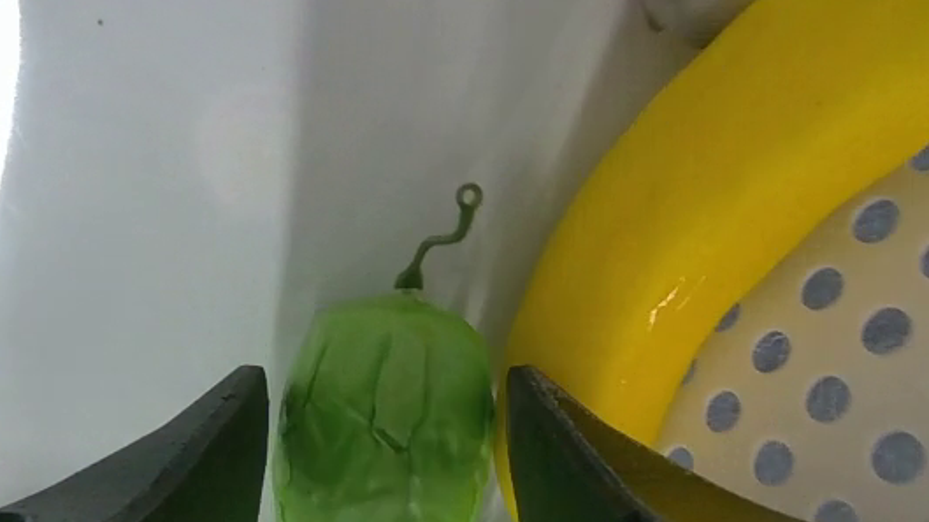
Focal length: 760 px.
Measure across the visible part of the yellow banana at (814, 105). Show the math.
True size ~ 3.5 cm
Edges: (738, 18), (877, 176)
Size in pixels = sqrt((877 - 738)**2 + (176 - 18)**2) = 210 px
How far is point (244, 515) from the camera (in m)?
0.123
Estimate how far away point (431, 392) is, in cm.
13.6
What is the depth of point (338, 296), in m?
0.164
